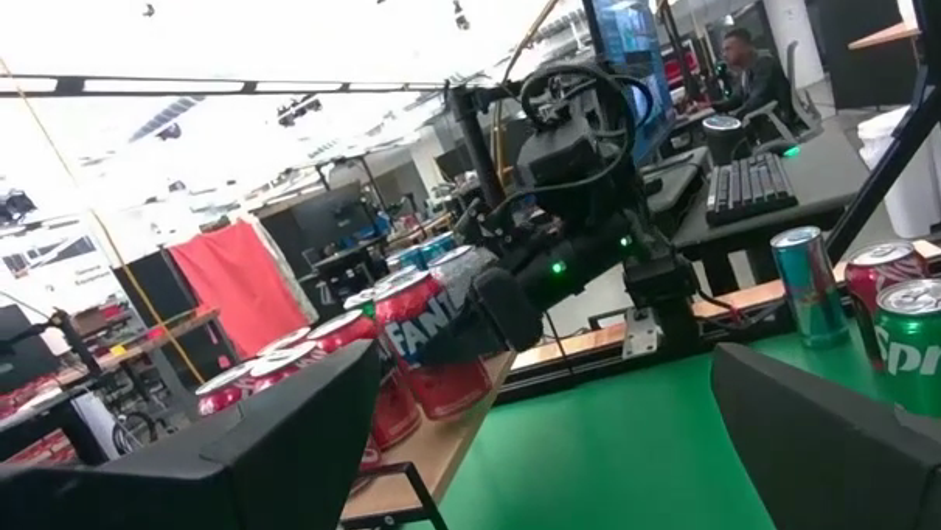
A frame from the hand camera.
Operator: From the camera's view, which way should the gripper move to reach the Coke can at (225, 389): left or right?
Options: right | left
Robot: left
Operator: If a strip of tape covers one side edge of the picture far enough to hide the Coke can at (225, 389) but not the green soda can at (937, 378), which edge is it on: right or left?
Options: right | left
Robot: left
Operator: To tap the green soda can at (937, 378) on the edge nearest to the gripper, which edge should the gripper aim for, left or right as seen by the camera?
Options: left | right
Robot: left
